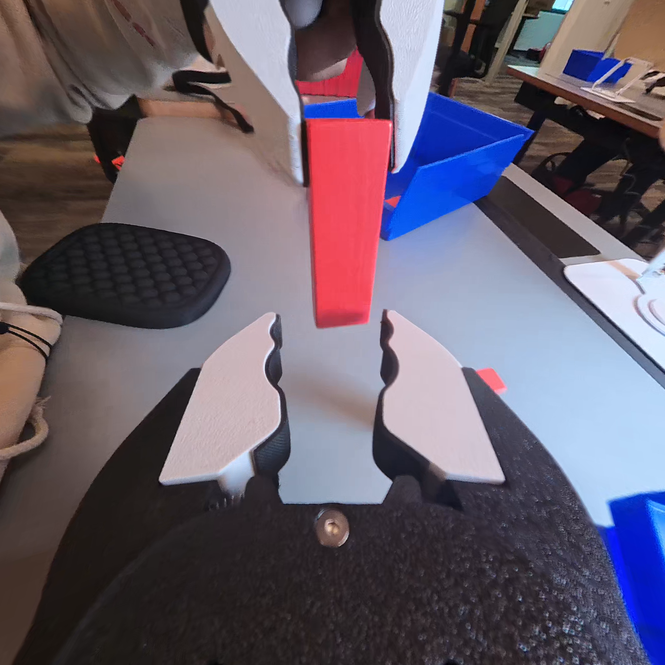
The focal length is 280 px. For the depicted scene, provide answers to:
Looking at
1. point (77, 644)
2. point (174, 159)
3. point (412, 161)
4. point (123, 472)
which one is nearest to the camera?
point (77, 644)

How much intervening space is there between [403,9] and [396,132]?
3.4 cm

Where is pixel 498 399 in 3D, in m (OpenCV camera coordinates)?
(0.048, 0.019, 0.080)

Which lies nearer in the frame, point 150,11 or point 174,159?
point 150,11

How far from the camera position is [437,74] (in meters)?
3.600

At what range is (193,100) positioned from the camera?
0.567 m

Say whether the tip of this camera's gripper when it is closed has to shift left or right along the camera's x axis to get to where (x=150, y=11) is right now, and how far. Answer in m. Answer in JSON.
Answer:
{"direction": "left", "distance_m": 0.119}

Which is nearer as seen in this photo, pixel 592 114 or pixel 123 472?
pixel 123 472

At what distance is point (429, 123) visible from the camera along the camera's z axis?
524 mm

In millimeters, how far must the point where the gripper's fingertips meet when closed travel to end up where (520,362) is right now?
241

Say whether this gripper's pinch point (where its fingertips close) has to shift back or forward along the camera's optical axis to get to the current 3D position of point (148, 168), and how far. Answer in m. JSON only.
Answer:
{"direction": "forward", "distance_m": 0.296}

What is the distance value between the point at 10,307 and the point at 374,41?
0.283 metres

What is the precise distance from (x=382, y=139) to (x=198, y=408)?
10.7cm

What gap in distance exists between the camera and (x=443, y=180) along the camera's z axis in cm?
35.5

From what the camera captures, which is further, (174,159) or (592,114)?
(592,114)

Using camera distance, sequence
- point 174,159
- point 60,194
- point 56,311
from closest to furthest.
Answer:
1. point 56,311
2. point 174,159
3. point 60,194

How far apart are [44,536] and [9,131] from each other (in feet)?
1.138

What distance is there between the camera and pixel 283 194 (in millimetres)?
436

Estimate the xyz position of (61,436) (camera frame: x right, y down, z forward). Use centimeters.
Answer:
(-19.5, 7.5, 20.1)

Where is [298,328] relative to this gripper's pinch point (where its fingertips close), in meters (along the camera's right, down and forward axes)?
(-0.034, 0.004, 0.138)

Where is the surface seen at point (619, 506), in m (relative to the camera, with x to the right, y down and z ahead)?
(0.185, 0.112, 0.180)

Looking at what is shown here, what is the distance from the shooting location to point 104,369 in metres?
0.234

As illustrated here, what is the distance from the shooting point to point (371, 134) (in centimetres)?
9.7

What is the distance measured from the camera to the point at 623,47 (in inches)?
54.13

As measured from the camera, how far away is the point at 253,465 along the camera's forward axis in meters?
0.067

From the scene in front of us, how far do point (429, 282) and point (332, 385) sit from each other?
189 mm

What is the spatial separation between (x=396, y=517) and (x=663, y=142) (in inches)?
18.92
